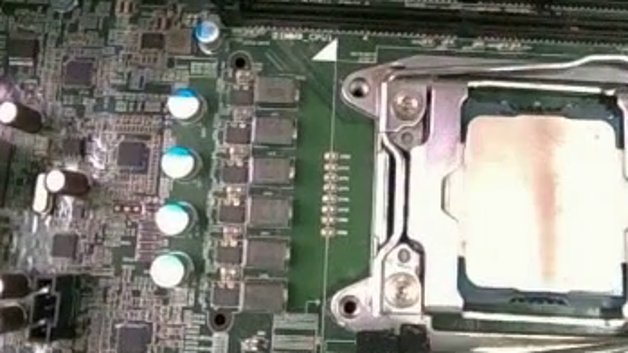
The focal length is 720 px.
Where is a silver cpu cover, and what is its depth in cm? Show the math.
Pixel: (540, 218)
Endpoints: (533, 346), (538, 63)
Apparent span = √((538 − 533)² + (346 − 63)²) = 283 px
Physical span ≈ 7.2 cm
Distance from the camera = focal length × physical span ÷ apparent span = 720 × 7.2 ÷ 283 = 18.3 cm
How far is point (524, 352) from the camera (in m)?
0.175
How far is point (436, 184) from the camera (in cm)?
17.9
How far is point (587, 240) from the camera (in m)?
0.176
